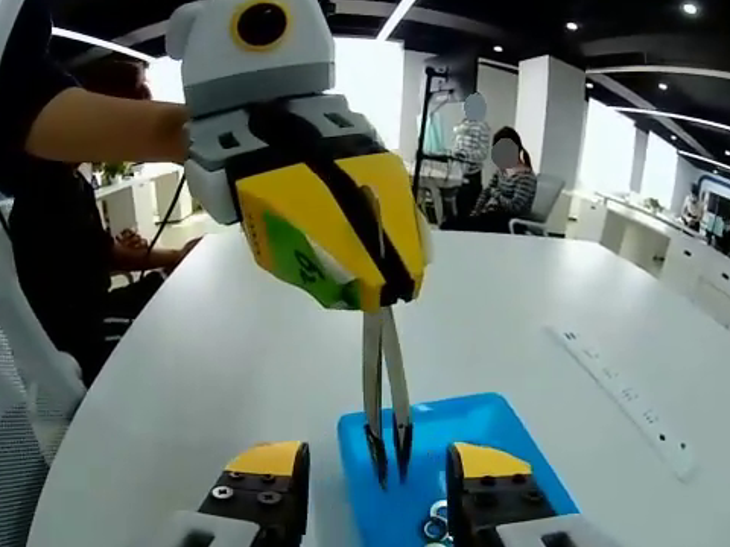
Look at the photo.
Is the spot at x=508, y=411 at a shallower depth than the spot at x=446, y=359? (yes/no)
Yes
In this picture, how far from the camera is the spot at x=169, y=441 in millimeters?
203 millimetres or so.
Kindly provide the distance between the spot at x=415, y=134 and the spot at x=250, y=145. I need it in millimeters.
Just about 4414 millimetres.
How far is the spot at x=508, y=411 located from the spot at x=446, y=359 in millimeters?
approx 135 millimetres
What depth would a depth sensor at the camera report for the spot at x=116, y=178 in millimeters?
Estimated at 2621 millimetres.
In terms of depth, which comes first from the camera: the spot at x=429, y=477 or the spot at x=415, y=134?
The closer one is the spot at x=429, y=477.
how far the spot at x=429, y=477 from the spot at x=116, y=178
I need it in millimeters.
3877 millimetres
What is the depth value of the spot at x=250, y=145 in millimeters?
I'd estimate 101 millimetres.
